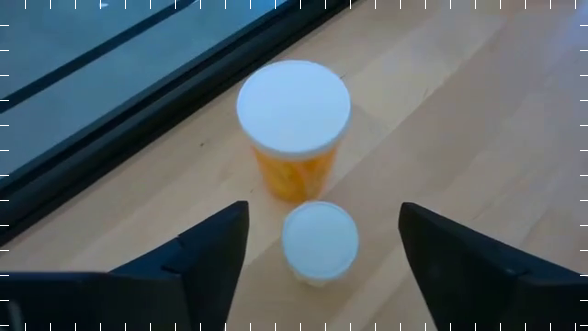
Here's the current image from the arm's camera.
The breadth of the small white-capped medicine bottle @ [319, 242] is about 0.027 metres.
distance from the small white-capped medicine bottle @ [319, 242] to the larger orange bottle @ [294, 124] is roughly 0.046 metres
